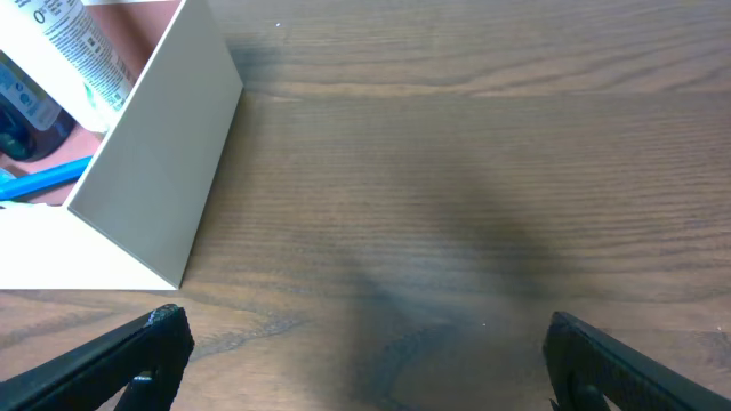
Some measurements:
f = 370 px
Query: What is the forward (approach-axis) distance from the jaw tips to the blue handle? Round it. Use a full sentence.
Result: The along-axis distance from the fingertips to the blue handle works out to 7 inches.
Query: I need to center on the blue handle. Shift left or right? Use a full sentence.
Result: To center on the blue handle, the arm must translate left.
